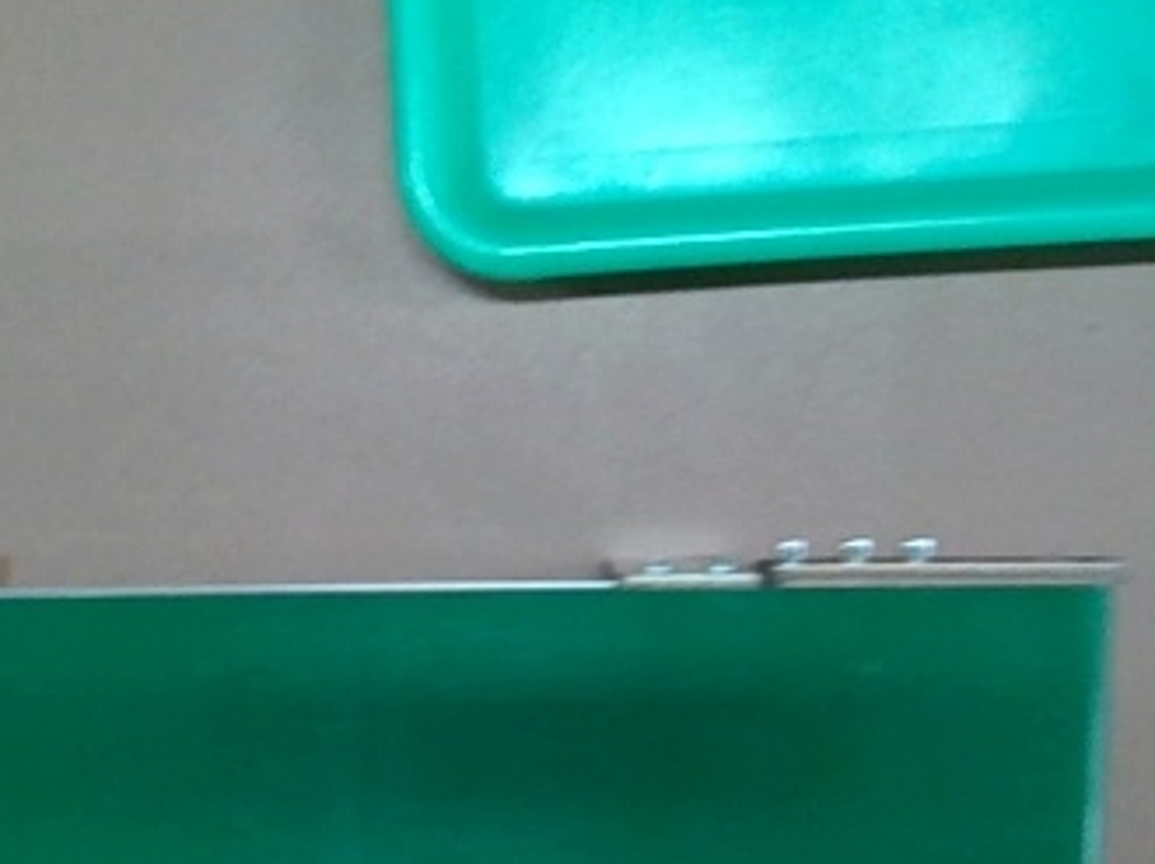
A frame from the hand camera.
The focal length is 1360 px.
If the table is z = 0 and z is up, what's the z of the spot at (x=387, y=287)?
0.0 cm
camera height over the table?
38.1 cm
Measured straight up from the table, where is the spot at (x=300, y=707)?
7.1 cm
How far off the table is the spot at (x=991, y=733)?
6.9 cm
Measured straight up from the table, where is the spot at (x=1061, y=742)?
6.8 cm
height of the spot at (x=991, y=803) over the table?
6.9 cm
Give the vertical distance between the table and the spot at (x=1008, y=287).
0.0 cm
